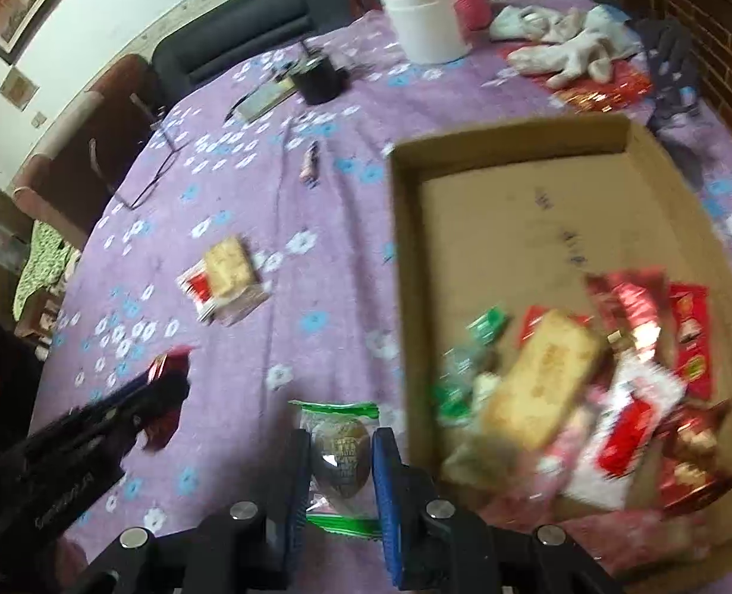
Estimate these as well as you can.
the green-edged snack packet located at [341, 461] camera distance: 0.106m
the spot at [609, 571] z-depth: 0.107m
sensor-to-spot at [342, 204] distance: 0.304m
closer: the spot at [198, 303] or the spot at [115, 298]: the spot at [198, 303]
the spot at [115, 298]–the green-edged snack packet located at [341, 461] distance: 0.427m
